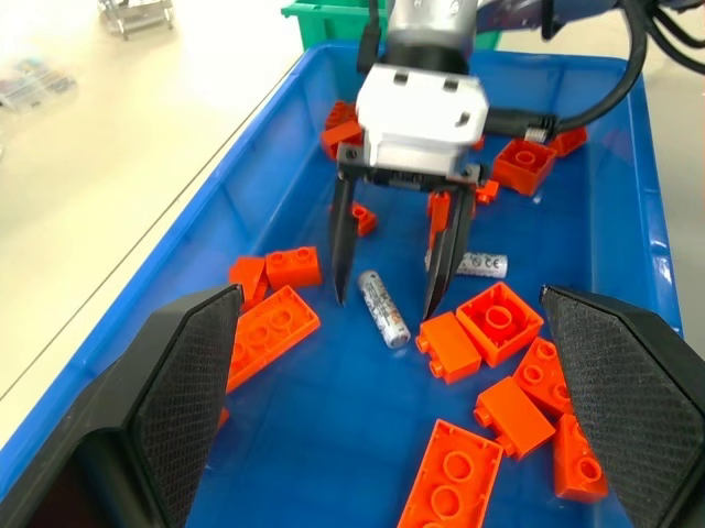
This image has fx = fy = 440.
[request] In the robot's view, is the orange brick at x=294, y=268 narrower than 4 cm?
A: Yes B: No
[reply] A: Yes
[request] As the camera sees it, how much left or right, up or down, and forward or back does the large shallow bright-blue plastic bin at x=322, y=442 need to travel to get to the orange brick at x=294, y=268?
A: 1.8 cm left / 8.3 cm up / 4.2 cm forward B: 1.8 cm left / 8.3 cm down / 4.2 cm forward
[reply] A: 1.8 cm left / 8.3 cm up / 4.2 cm forward
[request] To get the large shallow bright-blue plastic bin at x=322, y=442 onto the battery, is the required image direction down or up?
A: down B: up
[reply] B: up
